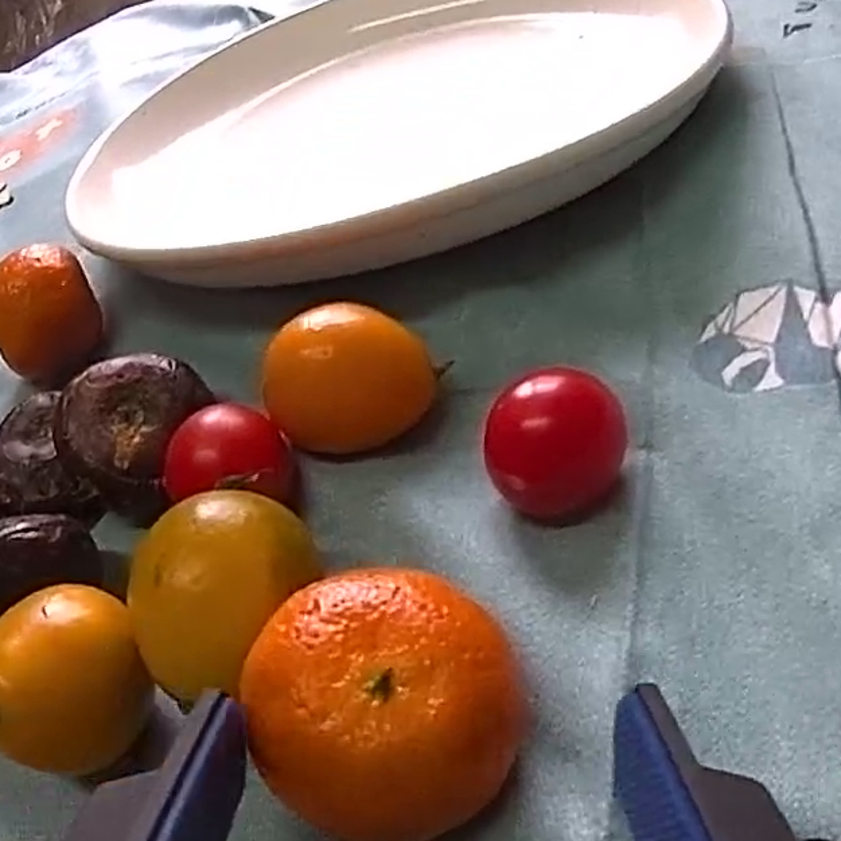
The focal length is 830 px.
Two claims: the lone cherry tomato at (553,437) is to the left of the rough mandarin at (385,707), or the lone cherry tomato at (553,437) is to the right of the rough mandarin at (385,707), from the camera's view. Which direction appears in the false claim: left or right?
left
To correct an aim that landed on the rough mandarin at (385,707) when the lone cherry tomato at (553,437) was the target, which way in the image should it move, right or left?
right
